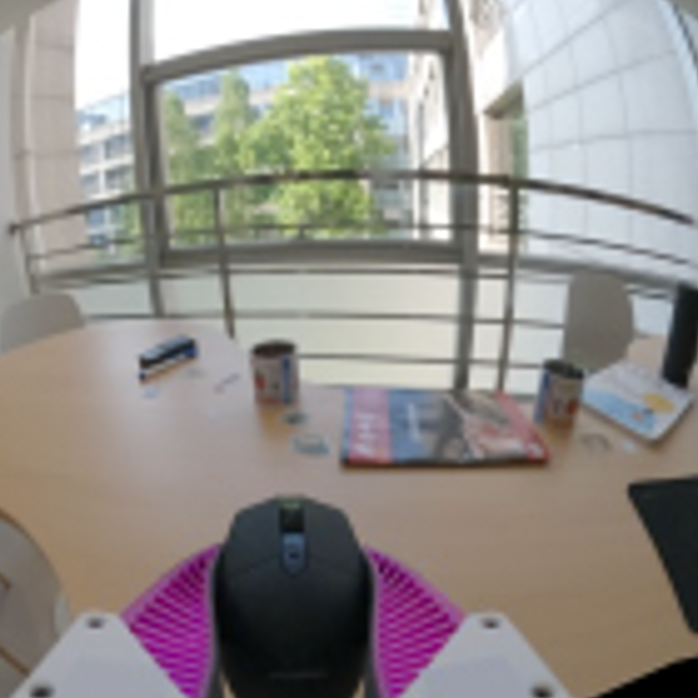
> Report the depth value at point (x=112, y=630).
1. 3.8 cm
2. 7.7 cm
2
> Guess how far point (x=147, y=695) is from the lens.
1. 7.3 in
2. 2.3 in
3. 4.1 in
2
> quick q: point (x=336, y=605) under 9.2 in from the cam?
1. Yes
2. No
1
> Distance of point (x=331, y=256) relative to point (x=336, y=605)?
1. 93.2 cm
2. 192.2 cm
2
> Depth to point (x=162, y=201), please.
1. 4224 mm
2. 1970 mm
2
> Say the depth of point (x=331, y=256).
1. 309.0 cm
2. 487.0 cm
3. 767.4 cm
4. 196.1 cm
4
